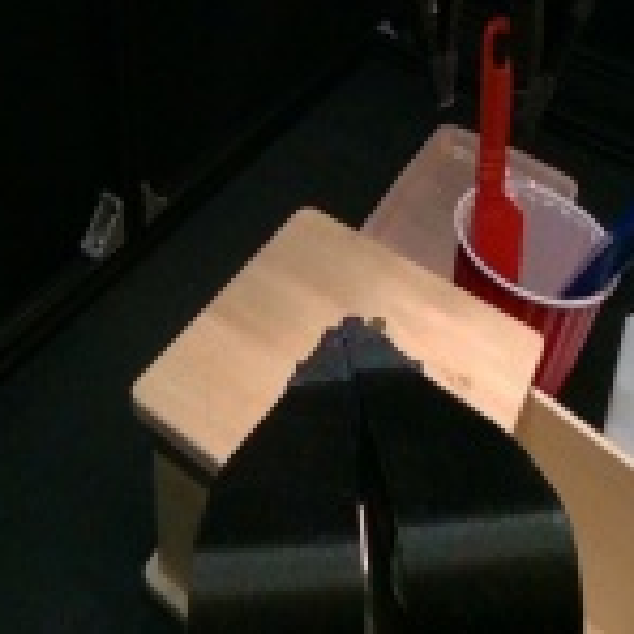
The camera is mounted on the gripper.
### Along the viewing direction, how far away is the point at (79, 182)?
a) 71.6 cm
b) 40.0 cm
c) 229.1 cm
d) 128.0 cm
b

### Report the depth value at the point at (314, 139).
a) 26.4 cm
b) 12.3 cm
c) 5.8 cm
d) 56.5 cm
d

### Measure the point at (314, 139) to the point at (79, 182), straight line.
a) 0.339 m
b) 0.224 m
b

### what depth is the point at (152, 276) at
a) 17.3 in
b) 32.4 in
a

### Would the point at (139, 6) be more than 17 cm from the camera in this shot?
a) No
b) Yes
b

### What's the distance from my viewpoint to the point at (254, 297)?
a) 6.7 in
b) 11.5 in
b

